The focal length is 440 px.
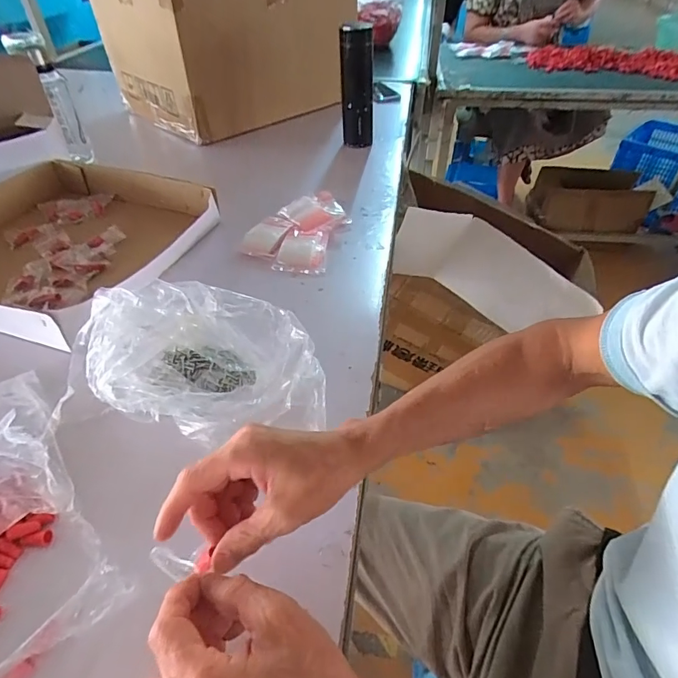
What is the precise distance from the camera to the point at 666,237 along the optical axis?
207.7 centimetres

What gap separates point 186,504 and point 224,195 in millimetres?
1036

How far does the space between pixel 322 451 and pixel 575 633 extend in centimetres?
25.1

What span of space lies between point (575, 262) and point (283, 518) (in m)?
1.226

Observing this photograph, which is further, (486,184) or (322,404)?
(486,184)

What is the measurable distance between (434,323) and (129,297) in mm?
777

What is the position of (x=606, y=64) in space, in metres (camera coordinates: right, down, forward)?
(1.002, -1.030, 1.650)

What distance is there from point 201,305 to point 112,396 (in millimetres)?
137

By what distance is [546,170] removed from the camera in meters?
2.211

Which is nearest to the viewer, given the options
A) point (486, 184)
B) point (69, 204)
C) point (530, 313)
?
point (69, 204)

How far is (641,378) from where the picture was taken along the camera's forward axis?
1.062 feet

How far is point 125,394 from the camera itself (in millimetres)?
409

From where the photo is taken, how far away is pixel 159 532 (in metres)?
0.290

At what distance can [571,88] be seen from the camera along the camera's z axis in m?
1.461

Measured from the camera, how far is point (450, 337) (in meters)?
1.117

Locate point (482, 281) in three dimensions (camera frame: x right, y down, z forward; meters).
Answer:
(0.323, -0.129, 0.991)

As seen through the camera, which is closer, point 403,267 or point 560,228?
point 403,267

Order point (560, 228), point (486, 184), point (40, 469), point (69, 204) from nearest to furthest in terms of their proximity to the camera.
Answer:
point (40, 469)
point (69, 204)
point (560, 228)
point (486, 184)

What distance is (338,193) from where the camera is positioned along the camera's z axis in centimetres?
111.5

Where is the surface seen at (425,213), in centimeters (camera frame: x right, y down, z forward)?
(15.5, -22.4, 78.6)

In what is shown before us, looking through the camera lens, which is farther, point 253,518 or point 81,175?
point 81,175

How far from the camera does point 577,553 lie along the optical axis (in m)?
0.403

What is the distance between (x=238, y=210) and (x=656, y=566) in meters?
1.174
